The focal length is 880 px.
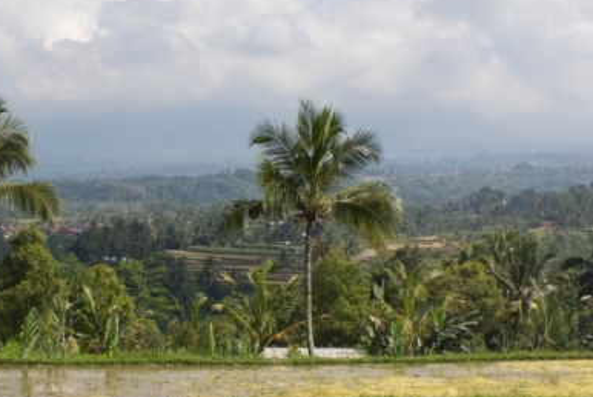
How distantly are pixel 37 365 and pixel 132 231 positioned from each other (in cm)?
6389

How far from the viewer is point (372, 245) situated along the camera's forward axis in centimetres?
1793

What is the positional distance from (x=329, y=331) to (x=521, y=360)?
15.8m

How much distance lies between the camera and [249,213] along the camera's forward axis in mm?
18146

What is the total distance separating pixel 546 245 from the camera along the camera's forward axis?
76.0 m

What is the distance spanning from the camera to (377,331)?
69.5 ft

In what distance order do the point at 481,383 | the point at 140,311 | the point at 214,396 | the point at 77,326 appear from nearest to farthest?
1. the point at 214,396
2. the point at 481,383
3. the point at 77,326
4. the point at 140,311

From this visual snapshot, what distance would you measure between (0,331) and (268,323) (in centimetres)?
1194

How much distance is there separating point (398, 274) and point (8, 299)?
53.9ft

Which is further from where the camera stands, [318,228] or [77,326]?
[77,326]

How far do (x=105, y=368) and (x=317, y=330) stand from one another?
1982cm

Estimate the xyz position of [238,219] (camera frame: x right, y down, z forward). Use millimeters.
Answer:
(-1203, 433, 18128)

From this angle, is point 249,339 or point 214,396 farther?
point 249,339

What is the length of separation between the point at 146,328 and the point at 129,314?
4.94 feet

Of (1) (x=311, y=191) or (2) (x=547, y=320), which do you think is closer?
(1) (x=311, y=191)

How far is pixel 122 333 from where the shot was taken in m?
23.3

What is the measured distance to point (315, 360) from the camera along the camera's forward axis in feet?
54.5

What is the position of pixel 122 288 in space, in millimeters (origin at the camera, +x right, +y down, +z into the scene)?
(-6237, 3229, 30814)

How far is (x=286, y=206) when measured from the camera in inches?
706

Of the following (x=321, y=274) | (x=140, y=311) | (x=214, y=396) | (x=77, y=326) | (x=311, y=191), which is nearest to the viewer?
(x=214, y=396)

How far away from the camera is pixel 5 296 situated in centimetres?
2700

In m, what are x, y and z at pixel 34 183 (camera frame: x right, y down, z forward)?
(-4.94, -0.28, 16.09)

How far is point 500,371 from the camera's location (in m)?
16.5
